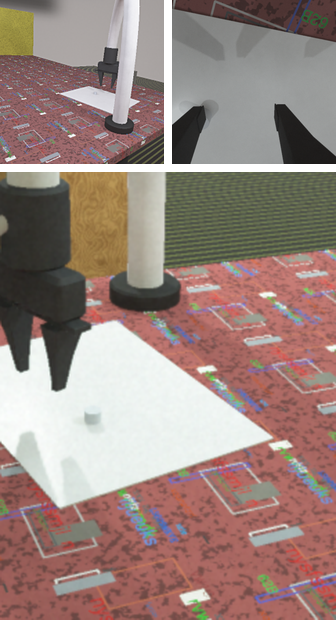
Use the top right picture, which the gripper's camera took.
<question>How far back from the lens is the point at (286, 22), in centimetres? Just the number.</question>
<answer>12.9</answer>
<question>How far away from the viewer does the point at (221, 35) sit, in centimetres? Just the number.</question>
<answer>13.2</answer>
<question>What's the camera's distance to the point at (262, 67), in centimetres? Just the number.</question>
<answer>14.3</answer>
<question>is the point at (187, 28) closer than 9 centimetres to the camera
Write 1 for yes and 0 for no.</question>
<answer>0</answer>
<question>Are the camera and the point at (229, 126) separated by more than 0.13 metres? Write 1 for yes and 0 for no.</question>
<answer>1</answer>
